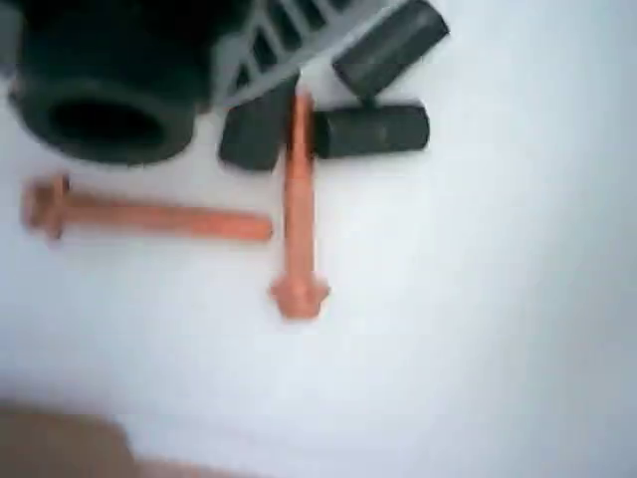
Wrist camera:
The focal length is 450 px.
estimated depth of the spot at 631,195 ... 10 in
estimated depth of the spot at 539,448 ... 9 in
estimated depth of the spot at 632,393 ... 9 in
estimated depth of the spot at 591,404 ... 9 in
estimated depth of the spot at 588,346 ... 9 in
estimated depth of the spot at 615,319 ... 9 in
